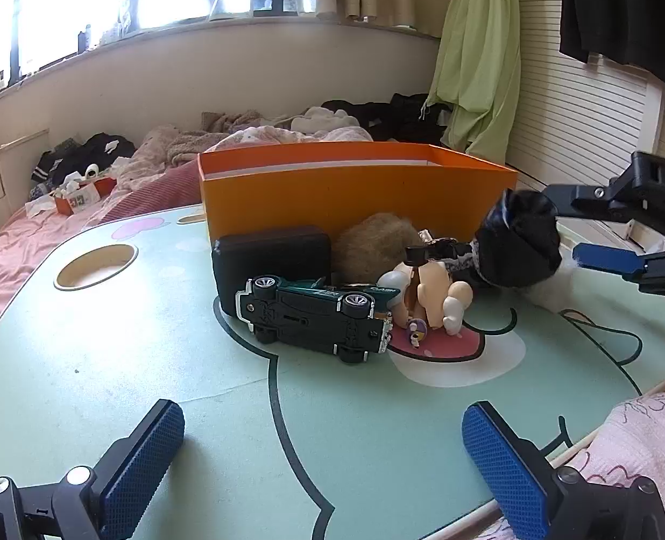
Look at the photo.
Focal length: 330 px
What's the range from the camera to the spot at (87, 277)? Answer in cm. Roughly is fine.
21 centimetres
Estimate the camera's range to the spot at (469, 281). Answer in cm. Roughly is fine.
17 centimetres
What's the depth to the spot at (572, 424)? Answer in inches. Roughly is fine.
4 inches
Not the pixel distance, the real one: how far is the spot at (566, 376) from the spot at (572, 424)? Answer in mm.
32 millimetres
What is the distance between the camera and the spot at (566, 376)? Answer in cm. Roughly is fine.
13 centimetres
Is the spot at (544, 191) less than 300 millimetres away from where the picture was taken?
yes
